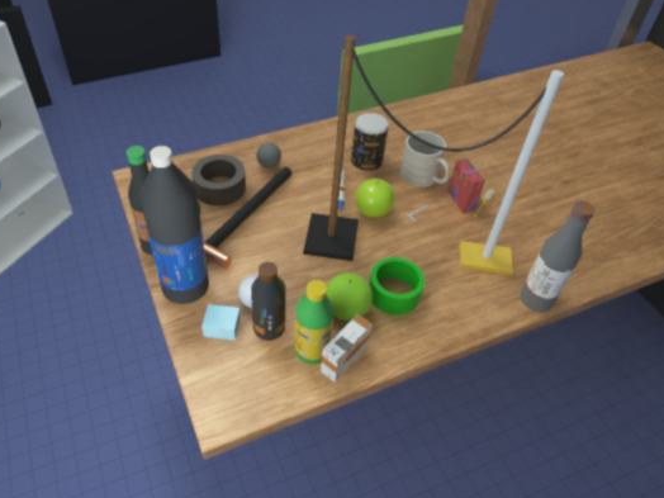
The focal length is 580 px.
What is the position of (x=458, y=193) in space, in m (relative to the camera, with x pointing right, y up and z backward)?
(0.262, 0.117, -1.238)

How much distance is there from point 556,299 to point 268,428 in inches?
21.88

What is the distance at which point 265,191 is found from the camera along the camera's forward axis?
121.0cm

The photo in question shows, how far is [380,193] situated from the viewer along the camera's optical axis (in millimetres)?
1162

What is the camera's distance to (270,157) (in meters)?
1.258

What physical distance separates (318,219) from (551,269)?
440 mm

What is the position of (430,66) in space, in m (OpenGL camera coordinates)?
(0.447, 0.837, -2.681)

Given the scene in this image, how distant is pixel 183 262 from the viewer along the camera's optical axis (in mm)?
953

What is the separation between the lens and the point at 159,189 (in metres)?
0.849

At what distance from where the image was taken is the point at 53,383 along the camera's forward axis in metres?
1.710

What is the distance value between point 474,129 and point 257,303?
0.791 meters

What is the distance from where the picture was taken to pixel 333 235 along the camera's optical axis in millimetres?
1147

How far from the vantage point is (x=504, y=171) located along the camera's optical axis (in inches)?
52.73

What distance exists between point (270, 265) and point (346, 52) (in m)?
0.341

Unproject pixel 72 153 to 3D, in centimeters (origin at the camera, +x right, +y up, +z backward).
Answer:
(-112.0, 41.1, -242.4)

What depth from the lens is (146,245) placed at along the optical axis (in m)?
1.085
